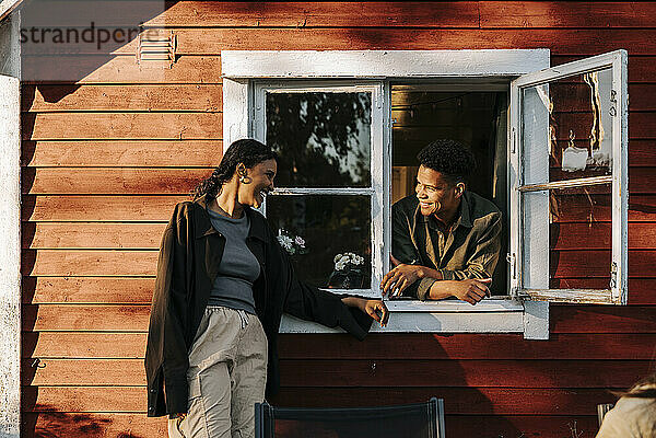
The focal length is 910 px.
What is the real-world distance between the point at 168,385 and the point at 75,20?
5.88 ft

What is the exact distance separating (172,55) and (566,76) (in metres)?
1.78

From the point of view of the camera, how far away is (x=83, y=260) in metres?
4.21

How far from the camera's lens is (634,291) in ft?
13.8

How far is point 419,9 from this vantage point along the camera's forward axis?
419cm

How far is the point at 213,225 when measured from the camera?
3.81 meters

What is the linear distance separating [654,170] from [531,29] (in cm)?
86

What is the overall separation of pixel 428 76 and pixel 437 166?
2.39 feet

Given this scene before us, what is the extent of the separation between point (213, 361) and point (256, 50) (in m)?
1.44

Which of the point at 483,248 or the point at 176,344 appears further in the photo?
the point at 483,248

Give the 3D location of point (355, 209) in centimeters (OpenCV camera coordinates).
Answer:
(14, -5, 450)

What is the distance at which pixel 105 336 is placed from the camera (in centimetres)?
421

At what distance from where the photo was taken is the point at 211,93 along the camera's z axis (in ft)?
13.8

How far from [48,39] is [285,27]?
1.11 m

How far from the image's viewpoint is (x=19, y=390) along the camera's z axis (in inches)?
166

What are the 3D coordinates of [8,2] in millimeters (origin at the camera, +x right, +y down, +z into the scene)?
(-1389, -938, 3943)

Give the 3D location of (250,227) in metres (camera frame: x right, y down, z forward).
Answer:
(-0.33, 0.04, 3.94)

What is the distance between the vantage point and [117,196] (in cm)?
421

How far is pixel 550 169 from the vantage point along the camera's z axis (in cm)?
411
